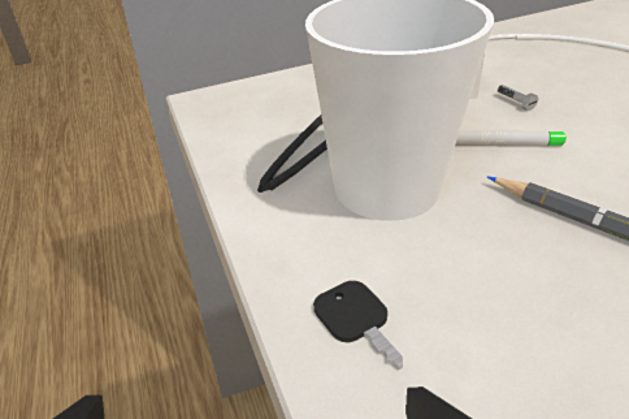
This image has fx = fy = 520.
Test item: indicate whether the pen at 511,138 is located left or right of the gripper.
right
lateral/vertical alignment correction for the cup
A rough figure will do.
right: 2 inches and up: 3 inches
The pen at 511,138 relative to the end effector axis, up/down, as seen from the wrist camera? A rough figure will do.
up: 2 inches
Is the pencil at 594,216 located on the left relative to the gripper in this image? Yes or no?
no
Relative to the hand, does the key fall on the left or right?
right
How much approach distance remains between the fingertips and the bolt? A rough figure will do.
8 inches
Measure the gap from the fingertips to the point at 309,285. A rough figure will do.
4 inches
